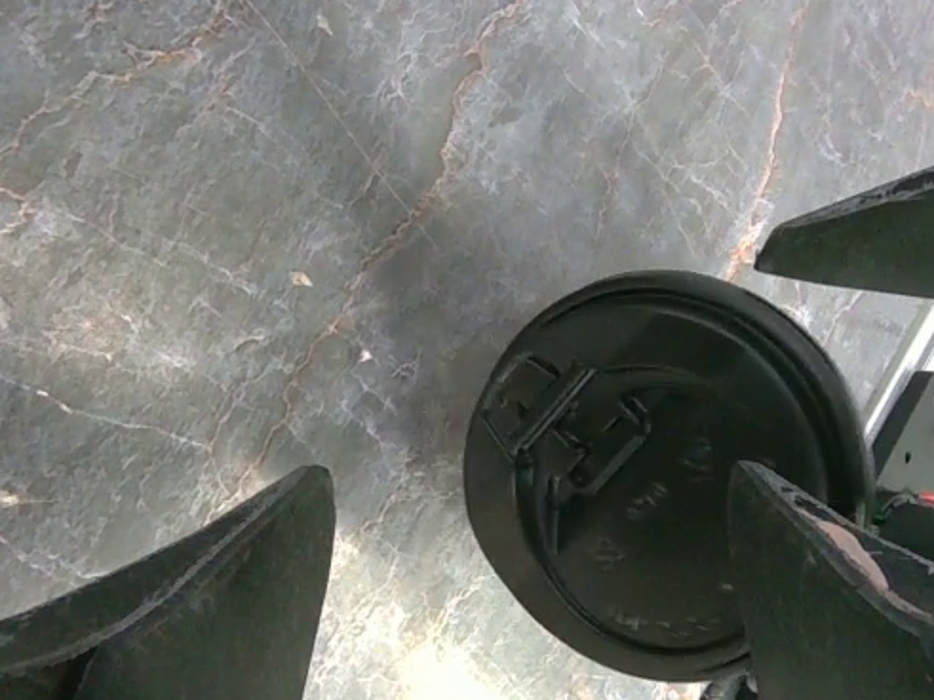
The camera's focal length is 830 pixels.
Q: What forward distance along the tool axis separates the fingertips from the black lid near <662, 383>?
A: Roughly 2.4 centimetres.
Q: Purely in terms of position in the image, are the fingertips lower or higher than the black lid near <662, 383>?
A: Lower.
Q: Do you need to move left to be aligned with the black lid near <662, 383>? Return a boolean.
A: False
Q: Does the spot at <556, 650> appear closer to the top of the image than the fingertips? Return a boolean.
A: False.
